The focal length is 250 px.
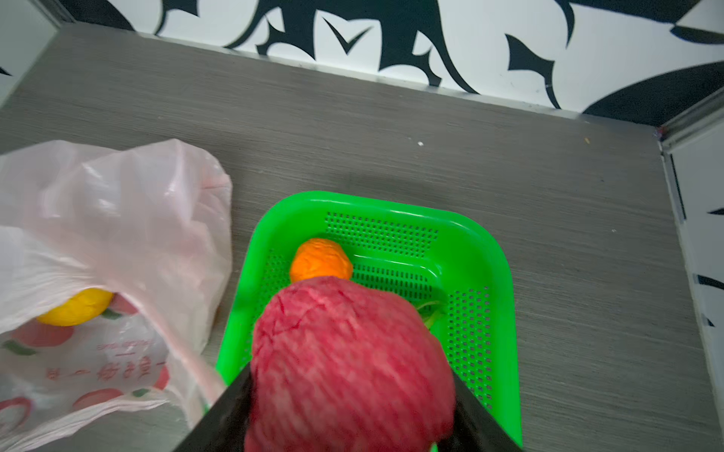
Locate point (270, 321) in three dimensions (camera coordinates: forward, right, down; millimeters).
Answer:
(80, -25, 28)

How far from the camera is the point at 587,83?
43.4cm

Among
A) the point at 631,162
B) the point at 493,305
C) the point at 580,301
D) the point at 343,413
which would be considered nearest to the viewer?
the point at 343,413

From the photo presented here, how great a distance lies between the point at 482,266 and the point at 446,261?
0.052 meters

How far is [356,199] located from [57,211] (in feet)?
0.838

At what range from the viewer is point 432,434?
6.6 cm

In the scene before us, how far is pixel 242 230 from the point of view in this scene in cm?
37.0

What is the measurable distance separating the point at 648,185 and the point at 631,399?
300mm

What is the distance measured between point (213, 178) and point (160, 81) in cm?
29.4

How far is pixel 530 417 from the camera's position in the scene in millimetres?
297

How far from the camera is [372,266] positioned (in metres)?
0.350

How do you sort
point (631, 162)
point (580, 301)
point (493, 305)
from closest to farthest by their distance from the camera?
point (493, 305) < point (580, 301) < point (631, 162)

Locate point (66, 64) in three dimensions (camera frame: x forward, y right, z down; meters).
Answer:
(0.479, -0.537, -0.289)

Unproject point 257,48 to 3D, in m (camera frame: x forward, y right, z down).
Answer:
(0.490, -0.178, -0.324)

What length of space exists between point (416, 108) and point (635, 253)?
38.1 centimetres

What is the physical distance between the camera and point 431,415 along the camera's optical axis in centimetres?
6.6

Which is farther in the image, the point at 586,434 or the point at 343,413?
the point at 586,434

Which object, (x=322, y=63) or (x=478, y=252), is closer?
(x=478, y=252)

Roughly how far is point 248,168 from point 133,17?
1.283 feet

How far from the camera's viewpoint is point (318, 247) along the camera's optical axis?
11.56 inches

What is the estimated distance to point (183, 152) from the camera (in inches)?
11.32

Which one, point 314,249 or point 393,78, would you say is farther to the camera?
point 393,78

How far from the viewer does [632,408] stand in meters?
0.300
